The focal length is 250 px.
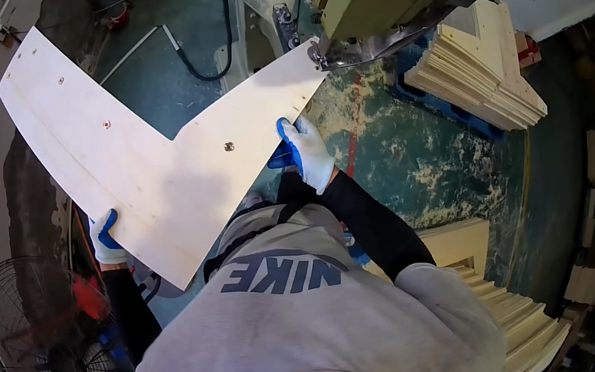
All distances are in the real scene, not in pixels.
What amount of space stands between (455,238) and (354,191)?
51.78 inches

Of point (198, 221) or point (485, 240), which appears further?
point (485, 240)

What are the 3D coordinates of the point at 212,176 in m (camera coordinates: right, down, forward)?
(-0.142, -0.015, 0.407)

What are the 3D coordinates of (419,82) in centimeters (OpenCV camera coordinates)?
(75.7, -61.8, 132.2)

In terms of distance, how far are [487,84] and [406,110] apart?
617mm

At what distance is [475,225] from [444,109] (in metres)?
0.834

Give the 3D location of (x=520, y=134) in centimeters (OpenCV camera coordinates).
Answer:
(230.5, -46.2, 177.4)

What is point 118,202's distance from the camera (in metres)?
0.372

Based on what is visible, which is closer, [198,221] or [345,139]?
[198,221]

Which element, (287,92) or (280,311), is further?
(287,92)

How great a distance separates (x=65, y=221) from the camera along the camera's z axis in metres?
1.188

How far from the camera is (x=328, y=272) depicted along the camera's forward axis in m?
0.307

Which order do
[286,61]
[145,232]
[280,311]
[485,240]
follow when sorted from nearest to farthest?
[280,311] < [145,232] < [286,61] < [485,240]

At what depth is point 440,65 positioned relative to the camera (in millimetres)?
1075

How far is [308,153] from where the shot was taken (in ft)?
1.309

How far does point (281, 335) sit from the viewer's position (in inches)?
8.05

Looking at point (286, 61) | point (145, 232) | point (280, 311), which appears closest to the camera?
point (280, 311)

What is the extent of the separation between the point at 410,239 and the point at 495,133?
2.127 m

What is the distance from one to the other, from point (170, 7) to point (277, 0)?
4.248 ft

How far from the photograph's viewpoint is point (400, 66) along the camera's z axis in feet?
4.786

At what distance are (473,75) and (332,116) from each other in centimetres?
91.3

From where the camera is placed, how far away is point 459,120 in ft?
5.278

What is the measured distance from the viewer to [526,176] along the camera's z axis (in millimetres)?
1773
